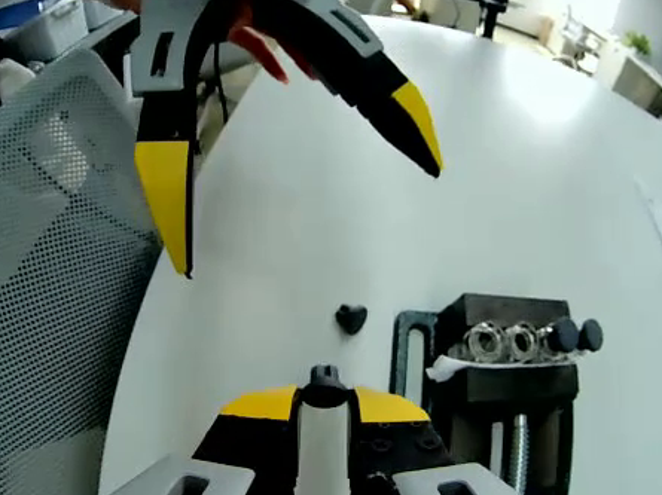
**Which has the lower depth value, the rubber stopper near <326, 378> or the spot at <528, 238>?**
the rubber stopper near <326, 378>

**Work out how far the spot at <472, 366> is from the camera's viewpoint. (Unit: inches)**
5.5 inches

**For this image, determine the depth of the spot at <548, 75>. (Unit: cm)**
47.0 centimetres

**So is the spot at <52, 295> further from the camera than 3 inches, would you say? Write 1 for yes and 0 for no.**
1

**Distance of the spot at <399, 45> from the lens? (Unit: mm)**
454 millimetres

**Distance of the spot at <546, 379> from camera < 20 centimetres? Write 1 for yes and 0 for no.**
1

